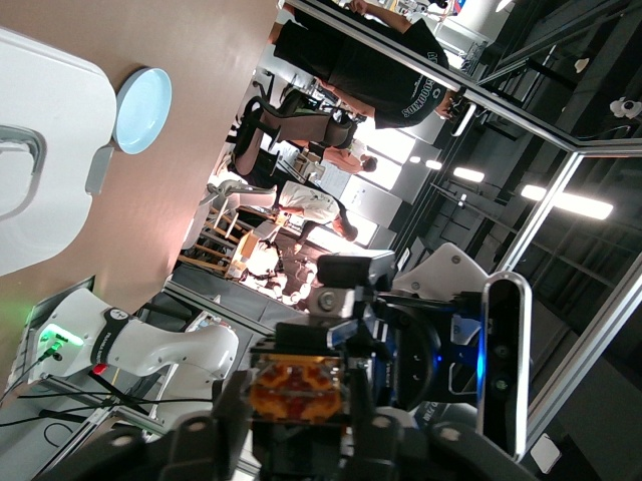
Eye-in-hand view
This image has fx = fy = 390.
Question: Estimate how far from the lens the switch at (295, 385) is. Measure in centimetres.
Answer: about 13.3 centimetres

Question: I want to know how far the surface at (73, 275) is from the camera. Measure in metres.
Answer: about 0.854 metres

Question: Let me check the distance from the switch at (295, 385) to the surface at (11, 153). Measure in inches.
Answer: about 14.6 inches

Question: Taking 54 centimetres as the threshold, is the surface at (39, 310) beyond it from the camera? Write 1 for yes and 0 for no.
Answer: 1

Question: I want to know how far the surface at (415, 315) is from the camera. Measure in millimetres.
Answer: about 241 millimetres

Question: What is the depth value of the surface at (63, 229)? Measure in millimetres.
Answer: about 470 millimetres

